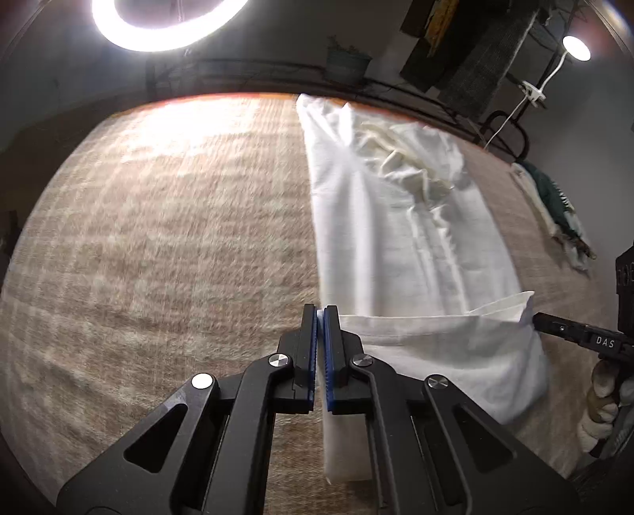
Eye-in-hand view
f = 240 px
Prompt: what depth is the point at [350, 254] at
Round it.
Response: 18 cm

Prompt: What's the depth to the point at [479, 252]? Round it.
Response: 21 cm

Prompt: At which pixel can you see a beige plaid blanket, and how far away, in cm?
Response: [166, 246], 16 cm

